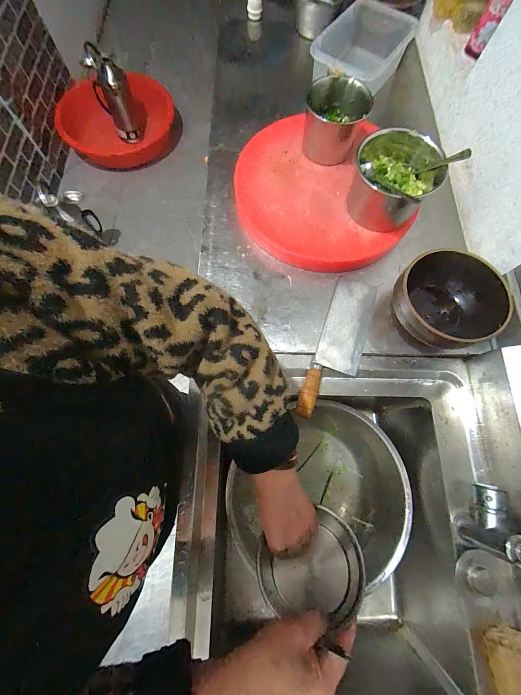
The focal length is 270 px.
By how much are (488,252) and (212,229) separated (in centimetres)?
57.1

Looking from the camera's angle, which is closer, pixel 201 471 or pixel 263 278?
pixel 201 471

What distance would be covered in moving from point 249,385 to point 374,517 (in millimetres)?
581

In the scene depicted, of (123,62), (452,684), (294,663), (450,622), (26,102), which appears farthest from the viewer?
(123,62)

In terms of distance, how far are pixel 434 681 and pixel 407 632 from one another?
0.101 metres

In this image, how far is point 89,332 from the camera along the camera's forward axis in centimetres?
17.8

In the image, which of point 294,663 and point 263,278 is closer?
point 294,663

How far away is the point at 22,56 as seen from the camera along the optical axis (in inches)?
54.20

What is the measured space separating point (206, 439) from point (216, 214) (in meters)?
0.485

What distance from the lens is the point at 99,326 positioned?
0.182 metres

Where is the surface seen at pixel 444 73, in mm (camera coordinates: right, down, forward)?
(448, -667, 656)

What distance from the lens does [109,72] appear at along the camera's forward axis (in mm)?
1357

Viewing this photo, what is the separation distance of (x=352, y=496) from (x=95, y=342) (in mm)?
679

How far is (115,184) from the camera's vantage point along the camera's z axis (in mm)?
1538

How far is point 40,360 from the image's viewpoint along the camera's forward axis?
151 mm

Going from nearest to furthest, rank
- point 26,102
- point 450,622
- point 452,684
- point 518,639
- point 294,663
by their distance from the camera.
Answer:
1. point 294,663
2. point 518,639
3. point 452,684
4. point 450,622
5. point 26,102

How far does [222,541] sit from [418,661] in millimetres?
440

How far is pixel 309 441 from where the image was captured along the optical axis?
0.680 meters

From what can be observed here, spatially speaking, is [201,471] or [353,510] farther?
[353,510]

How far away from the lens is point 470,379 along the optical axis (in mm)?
528

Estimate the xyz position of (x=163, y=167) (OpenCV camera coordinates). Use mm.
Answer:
(-540, -1001, 1498)

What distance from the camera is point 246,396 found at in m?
0.276

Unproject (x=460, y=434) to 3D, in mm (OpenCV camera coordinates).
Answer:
(368, 161, 497)
